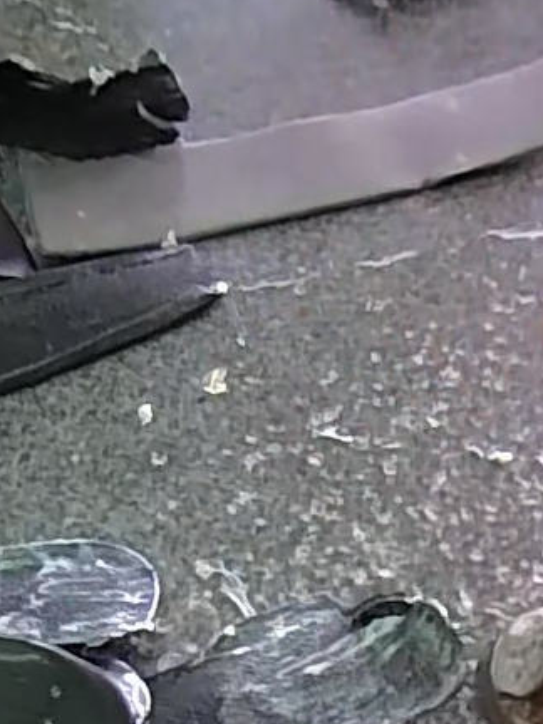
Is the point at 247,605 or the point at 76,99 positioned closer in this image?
the point at 247,605

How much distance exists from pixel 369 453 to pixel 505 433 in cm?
3.1

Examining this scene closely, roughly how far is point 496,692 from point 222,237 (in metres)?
0.141

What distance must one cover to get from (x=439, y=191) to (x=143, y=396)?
0.328 feet

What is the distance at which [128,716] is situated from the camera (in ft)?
0.542

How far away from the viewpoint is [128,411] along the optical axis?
0.220 meters

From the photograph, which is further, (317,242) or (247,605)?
(317,242)

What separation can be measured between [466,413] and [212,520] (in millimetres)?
64

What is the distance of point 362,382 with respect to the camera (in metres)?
0.225

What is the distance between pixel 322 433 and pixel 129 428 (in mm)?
44

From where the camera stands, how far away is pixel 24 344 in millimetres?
223

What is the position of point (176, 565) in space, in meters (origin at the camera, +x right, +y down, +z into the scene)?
(-0.020, 0.043, 0.193)

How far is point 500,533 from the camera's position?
0.198 meters

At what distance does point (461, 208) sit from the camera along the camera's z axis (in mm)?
262

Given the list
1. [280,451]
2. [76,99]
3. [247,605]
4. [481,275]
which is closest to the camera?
[247,605]

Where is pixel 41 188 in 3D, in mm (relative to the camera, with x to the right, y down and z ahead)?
(-63, -46, 264)

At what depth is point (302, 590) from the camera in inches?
7.46

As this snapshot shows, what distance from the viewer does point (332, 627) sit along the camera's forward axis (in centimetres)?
17.8

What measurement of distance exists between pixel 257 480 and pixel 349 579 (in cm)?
3.1

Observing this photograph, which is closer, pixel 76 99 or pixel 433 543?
pixel 433 543

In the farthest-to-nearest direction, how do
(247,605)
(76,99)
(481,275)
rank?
1. (76,99)
2. (481,275)
3. (247,605)

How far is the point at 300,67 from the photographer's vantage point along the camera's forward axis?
0.994 ft

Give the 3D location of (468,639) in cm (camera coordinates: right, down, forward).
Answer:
(3.9, 5.5, 18.4)
